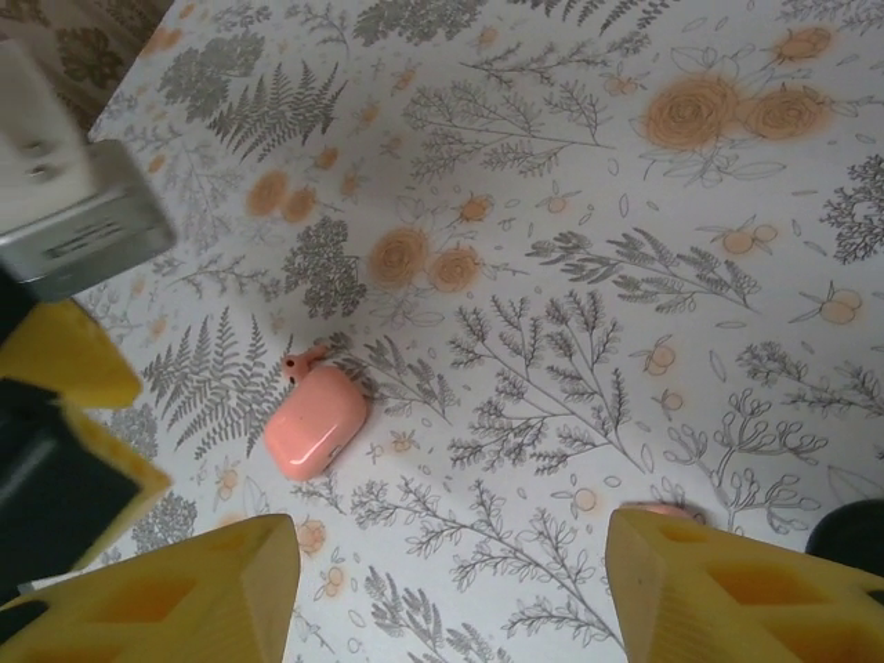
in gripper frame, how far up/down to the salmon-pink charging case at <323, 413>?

0.086 metres down

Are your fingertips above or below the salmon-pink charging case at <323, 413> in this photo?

below

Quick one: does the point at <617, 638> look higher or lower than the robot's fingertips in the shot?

lower

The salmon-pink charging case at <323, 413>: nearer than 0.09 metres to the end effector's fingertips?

no

